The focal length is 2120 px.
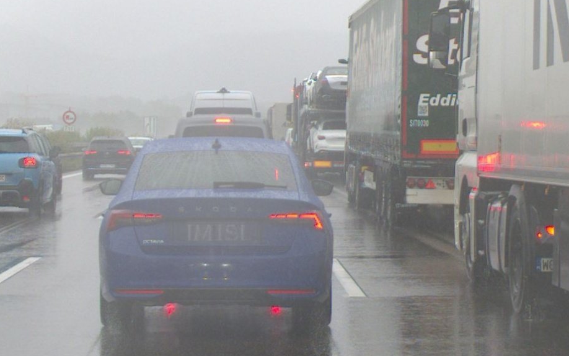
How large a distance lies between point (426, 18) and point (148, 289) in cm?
1680

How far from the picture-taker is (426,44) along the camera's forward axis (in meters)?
31.2

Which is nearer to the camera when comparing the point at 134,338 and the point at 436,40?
the point at 134,338

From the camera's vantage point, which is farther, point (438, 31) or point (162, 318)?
point (438, 31)

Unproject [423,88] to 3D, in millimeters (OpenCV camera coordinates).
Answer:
(2022, -1290, 30829)

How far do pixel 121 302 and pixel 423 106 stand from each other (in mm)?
16725

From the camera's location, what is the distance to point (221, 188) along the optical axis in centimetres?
1490

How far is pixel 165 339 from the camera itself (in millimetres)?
14962

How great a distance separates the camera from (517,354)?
102ft

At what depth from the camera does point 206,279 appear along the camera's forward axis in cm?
1490

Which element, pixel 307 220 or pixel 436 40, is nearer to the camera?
pixel 307 220

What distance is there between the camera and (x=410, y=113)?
31159 mm

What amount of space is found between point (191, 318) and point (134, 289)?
17.9 inches

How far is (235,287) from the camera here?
1489 cm

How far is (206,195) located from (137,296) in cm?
87

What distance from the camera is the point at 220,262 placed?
589 inches

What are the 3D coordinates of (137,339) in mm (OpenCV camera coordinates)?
(-1037, 1128, 14948)

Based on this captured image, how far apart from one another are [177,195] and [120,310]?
91 centimetres

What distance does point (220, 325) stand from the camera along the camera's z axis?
15.0 meters

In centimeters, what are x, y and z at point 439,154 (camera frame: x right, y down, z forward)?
(227, -34, 3116)

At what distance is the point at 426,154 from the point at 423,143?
6.6 inches
